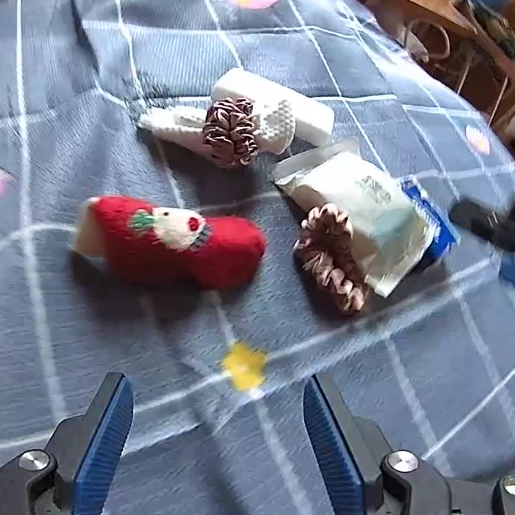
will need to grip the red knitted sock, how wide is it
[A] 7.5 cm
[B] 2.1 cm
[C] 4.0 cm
C
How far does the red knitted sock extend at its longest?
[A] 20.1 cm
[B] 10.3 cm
B
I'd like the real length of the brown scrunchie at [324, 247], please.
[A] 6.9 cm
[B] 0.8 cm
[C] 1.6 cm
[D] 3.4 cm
A
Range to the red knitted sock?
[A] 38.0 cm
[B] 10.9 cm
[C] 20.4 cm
C
